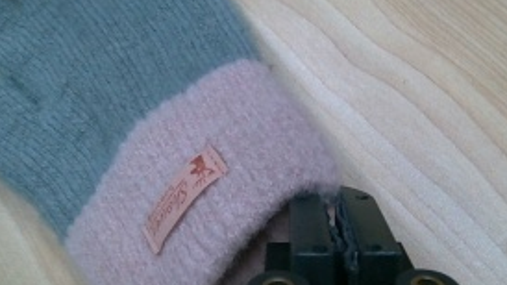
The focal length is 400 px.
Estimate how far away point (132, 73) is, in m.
0.153
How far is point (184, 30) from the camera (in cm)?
15.9
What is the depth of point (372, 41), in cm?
17.3
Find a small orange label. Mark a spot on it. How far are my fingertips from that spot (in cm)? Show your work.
Where the fingertips would meet: pixel (327, 215), depth ≈ 11.2 cm
Small orange label: pixel (184, 198), depth ≈ 12.1 cm
Ahead = object depth − fingertip depth = 12.1 − 11.2 = 0.9 cm
Right of the fingertips ≈ -4.2 cm
Down from the fingertips ≈ -0.5 cm
Total distance = √(ahead² + right² + down²) = √(0.9² + (-4.2)² + (-0.5)²) = 4.3 cm
